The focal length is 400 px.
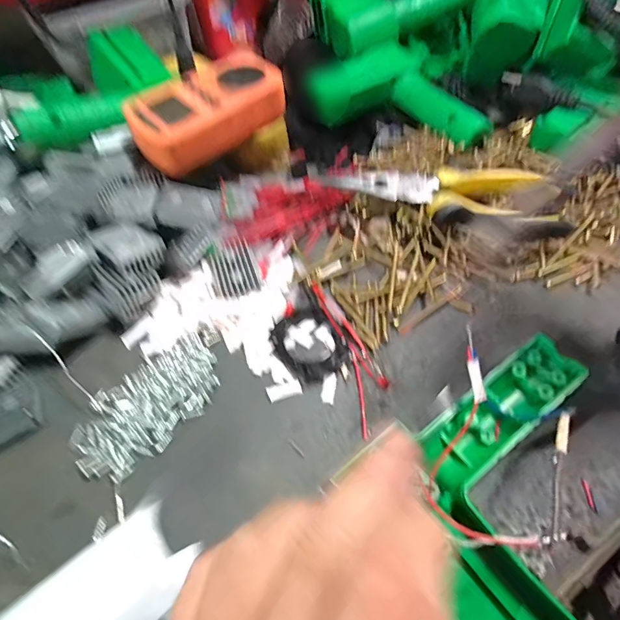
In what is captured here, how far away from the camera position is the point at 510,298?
290 mm

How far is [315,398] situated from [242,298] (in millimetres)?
89

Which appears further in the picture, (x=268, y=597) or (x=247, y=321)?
(x=247, y=321)

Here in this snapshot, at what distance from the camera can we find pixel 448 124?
0.344m

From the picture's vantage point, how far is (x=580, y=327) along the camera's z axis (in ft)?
0.909

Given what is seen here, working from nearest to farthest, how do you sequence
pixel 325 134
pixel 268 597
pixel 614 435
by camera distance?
pixel 268 597 → pixel 614 435 → pixel 325 134

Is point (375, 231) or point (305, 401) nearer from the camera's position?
point (305, 401)

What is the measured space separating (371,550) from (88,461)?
0.217m

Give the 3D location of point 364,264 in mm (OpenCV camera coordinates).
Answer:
(44, -36, 317)

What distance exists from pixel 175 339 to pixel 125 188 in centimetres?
13.0

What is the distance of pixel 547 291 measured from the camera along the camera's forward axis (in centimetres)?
29.3

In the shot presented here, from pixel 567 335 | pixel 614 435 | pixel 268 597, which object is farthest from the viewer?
pixel 567 335

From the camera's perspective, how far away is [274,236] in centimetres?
32.5

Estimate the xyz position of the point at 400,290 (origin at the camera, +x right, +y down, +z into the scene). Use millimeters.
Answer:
(67, -14, 298)

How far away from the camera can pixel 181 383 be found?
262mm

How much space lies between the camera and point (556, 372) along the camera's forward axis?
8.91 inches

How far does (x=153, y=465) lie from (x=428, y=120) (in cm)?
35.3

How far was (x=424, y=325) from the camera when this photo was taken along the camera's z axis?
0.285 m

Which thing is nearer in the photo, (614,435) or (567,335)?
(614,435)

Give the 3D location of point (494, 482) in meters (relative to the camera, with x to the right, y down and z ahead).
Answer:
(0.105, 0.098, 0.228)

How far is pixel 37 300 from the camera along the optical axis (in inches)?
10.36

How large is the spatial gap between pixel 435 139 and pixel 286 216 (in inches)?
5.52

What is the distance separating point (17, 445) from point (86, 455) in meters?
0.047
